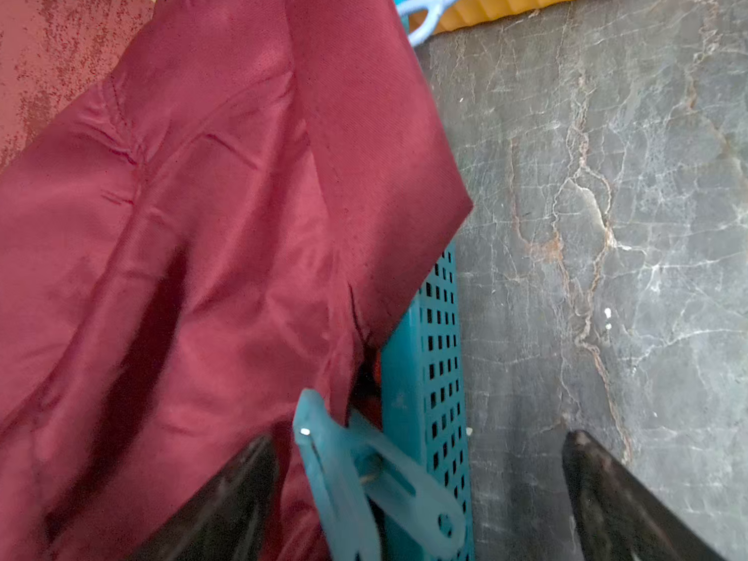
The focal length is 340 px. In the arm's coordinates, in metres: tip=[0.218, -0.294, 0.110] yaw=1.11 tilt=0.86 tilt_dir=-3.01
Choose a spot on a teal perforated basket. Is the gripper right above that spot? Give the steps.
Teal perforated basket: at (411, 375)
Where the gripper would land: (420, 449)
Gap right in the picture ≈ -0.002 m
Gap up in the picture ≈ 0.019 m
Picture right, in the arm's axes = (cos(yaw), sin(yaw)) = (cos(1.11), sin(1.11)) = (0.445, 0.896)
Picture up, in the arm's axes = (-sin(yaw), cos(yaw)) = (-0.896, 0.445)
Move = gap right × picture right + gap up × picture up = -0.002 × (0.445, 0.896) + 0.019 × (-0.896, 0.445) = (-0.018, 0.007) m
New position = tip + move = (0.218, -0.294) + (-0.018, 0.007) = (0.200, -0.287) m
Length of the move = √((-0.018)² + 0.007²) = 0.019 m
Lined up (within 0.02 m)? 0.019 < 0.02, so yes
